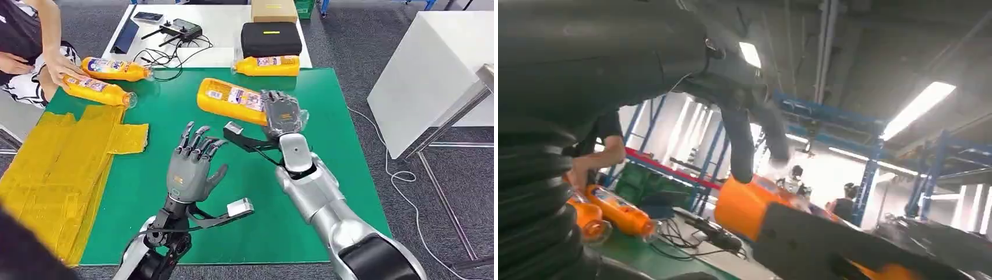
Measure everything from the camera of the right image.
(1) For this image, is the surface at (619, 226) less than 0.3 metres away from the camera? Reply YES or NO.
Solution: NO
